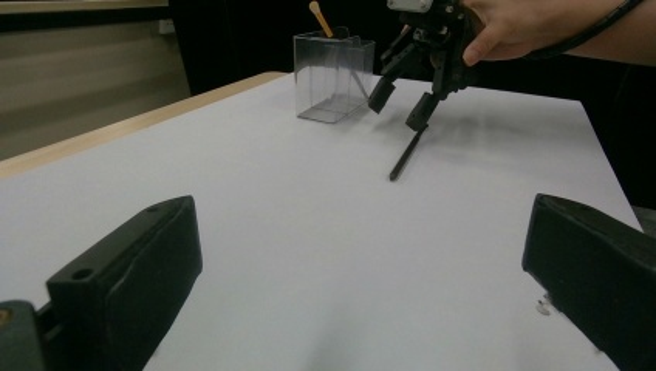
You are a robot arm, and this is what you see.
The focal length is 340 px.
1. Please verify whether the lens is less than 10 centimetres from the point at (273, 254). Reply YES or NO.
NO
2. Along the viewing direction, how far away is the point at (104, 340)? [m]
0.05 metres
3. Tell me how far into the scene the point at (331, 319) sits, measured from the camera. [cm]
18 centimetres
